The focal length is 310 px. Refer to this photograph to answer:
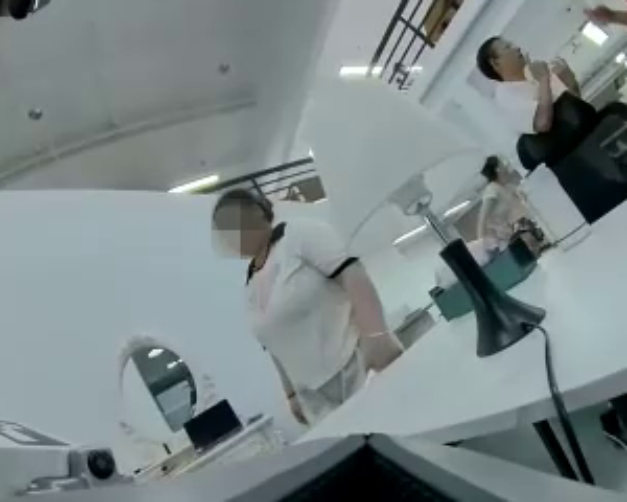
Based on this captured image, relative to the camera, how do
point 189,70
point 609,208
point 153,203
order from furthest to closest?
point 189,70 > point 153,203 > point 609,208

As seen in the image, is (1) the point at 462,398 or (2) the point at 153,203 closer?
(1) the point at 462,398

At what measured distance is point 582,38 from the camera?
2621mm

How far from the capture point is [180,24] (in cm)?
375.8

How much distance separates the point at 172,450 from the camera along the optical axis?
5.260 ft

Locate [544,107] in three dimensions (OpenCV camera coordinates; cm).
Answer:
(79.1, -53.6, 89.4)

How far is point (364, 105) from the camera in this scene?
1.125 feet

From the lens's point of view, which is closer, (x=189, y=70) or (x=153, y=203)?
(x=153, y=203)

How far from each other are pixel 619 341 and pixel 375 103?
32.7cm

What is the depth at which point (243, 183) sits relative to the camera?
4.748m

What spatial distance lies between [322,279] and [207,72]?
4910 mm

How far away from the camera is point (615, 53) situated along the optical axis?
2323mm

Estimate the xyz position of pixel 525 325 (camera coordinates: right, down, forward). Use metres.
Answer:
(0.224, 0.077, 0.281)

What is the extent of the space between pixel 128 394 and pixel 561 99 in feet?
8.524

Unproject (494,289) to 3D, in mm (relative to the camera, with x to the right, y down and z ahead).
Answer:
(207, 42, 323)

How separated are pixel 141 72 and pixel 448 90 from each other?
4.082m

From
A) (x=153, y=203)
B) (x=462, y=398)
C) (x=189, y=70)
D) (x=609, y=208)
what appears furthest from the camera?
(x=189, y=70)

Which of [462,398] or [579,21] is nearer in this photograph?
[462,398]

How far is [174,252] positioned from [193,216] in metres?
0.345

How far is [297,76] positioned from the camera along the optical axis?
5.255 meters

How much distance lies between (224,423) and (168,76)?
186.68 inches

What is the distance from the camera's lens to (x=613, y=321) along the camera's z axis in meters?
0.164

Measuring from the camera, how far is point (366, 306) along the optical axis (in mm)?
879
